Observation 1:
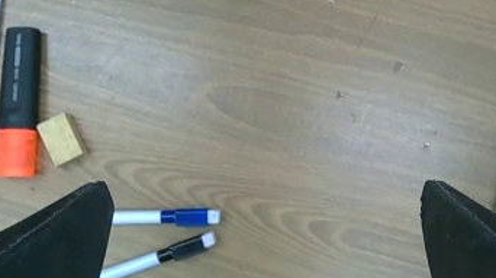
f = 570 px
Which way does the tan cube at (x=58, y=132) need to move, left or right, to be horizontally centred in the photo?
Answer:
right
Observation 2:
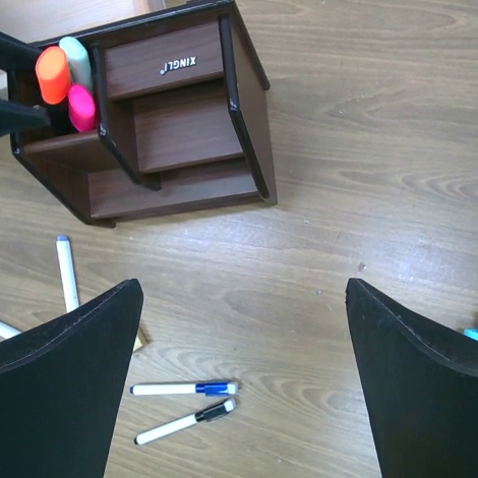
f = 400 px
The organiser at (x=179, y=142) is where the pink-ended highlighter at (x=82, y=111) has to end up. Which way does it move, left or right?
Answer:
right
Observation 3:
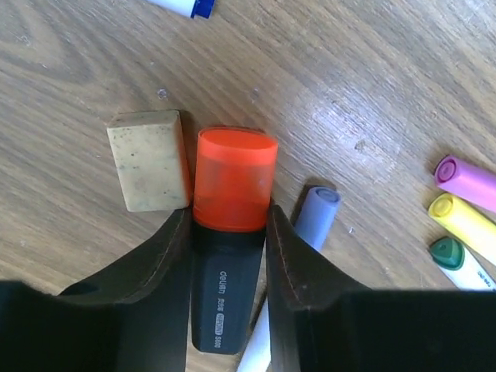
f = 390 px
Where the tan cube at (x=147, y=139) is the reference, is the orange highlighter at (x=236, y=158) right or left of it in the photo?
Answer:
right
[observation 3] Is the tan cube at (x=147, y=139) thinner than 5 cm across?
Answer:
yes
